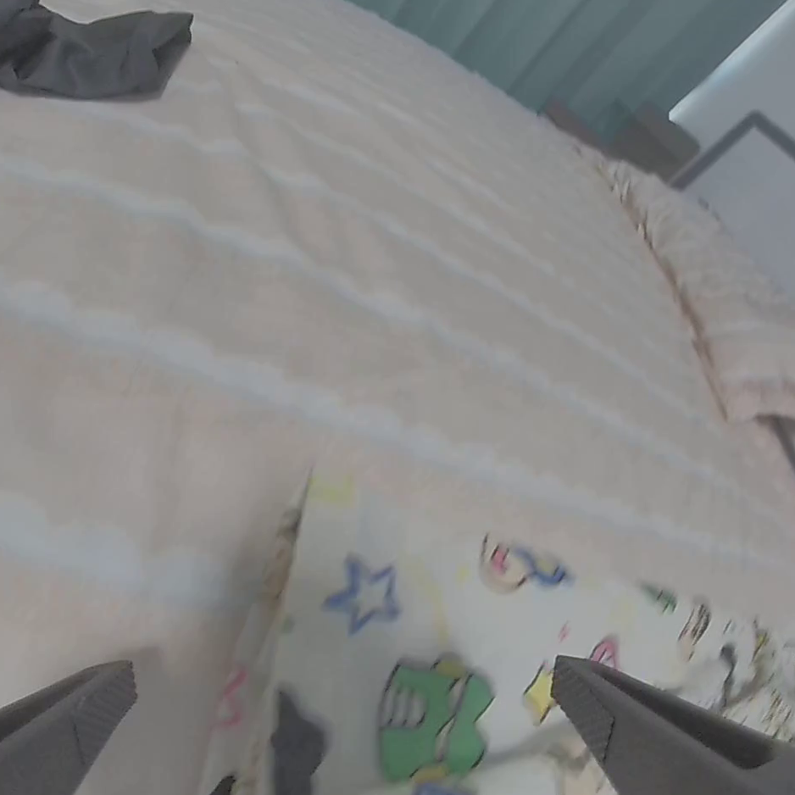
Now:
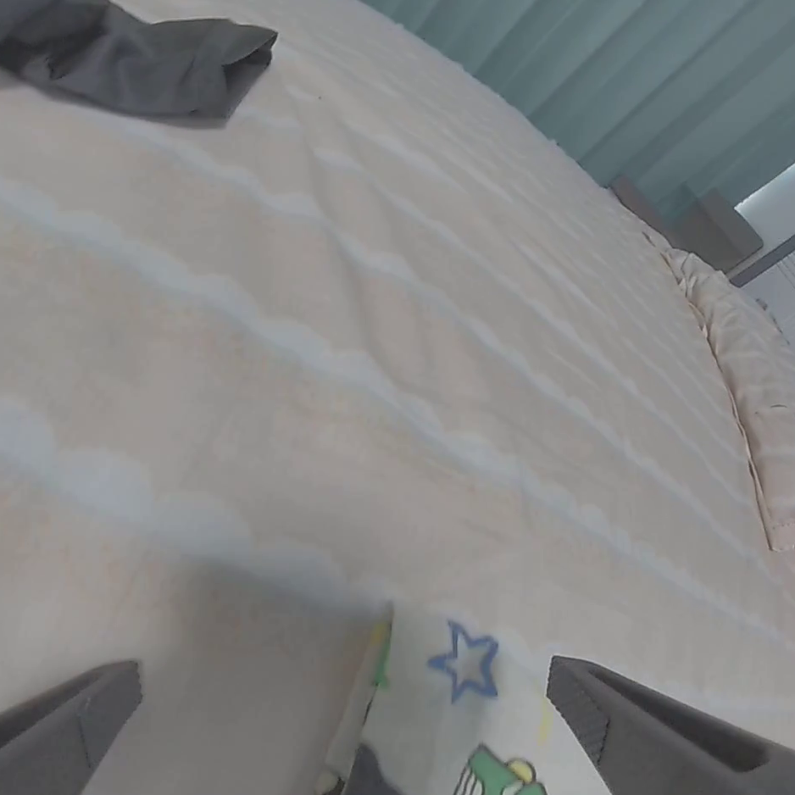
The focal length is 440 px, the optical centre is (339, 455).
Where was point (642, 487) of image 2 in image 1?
[560, 342]
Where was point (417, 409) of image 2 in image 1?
[334, 275]
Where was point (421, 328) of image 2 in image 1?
[335, 223]
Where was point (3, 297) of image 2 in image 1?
[21, 227]
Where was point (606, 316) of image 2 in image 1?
[522, 214]
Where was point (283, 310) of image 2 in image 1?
[222, 217]
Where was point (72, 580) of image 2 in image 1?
[93, 382]
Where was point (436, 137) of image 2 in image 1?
[346, 82]
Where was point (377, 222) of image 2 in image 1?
[293, 152]
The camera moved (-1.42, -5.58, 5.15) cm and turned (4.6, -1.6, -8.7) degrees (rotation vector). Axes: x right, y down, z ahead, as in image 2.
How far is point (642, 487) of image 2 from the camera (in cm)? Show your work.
Same point in image 1: (560, 342)
Lens distortion: too large to triangulate
Depth ≈ 25.4 cm
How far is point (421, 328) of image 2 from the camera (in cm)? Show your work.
Same point in image 1: (335, 223)
Lens distortion: too large to triangulate
Depth ≈ 19.6 cm
